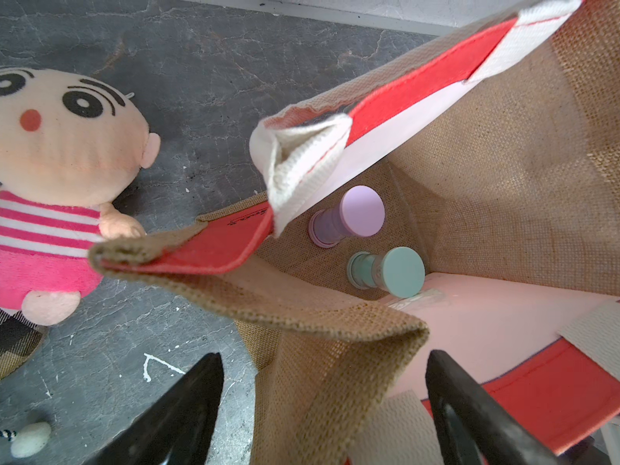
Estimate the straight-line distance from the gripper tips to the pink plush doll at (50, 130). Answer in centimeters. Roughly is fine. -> 24
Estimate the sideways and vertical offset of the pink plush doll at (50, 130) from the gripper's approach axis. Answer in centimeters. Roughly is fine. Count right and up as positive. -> -19, 6
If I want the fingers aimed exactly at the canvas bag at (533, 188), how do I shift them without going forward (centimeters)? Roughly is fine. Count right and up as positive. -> 16, 2
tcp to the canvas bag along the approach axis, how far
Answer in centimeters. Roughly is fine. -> 12
